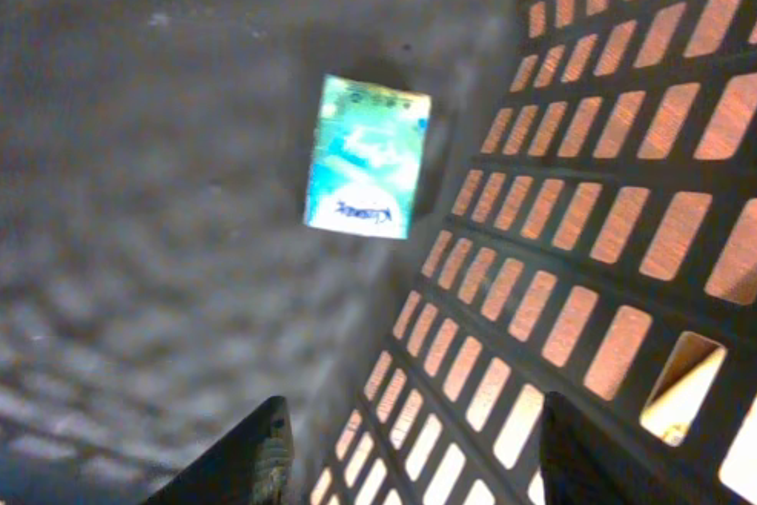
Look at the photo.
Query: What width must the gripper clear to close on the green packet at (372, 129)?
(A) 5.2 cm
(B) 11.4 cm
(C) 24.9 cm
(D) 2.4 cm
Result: A
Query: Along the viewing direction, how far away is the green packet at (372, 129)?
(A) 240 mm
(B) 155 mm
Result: A
